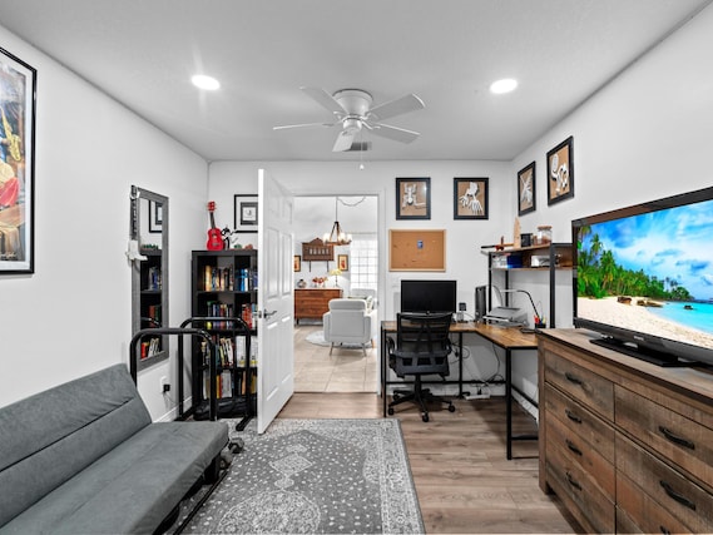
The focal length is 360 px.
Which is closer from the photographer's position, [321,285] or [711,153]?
[711,153]

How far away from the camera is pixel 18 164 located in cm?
185

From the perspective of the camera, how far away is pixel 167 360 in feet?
10.2

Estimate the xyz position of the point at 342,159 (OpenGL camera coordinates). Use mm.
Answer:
(-135, 1138, -3803)

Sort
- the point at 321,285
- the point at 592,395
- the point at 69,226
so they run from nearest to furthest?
the point at 592,395
the point at 69,226
the point at 321,285

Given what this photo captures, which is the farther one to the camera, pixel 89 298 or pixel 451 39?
pixel 89 298

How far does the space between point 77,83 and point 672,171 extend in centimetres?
330

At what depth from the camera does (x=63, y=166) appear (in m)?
2.14

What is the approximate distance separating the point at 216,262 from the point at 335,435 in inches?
77.7

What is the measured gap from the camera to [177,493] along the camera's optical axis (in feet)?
5.56

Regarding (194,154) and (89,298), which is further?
(194,154)

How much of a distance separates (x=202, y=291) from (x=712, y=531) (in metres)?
3.51

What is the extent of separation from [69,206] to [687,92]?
3.29 metres

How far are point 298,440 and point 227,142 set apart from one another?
2.63 metres

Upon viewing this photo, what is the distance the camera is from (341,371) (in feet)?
15.2

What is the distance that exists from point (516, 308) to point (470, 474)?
5.25 feet

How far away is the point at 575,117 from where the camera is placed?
98.5 inches

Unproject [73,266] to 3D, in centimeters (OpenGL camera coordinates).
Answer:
(-166, 1, -220)

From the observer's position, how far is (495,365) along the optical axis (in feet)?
12.4

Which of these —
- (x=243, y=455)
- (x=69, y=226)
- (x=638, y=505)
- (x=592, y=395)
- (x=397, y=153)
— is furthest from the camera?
(x=397, y=153)

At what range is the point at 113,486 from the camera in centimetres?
161

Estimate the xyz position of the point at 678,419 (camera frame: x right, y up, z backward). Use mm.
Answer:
(1068, -502, -1141)

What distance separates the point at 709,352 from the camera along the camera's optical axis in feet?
3.90
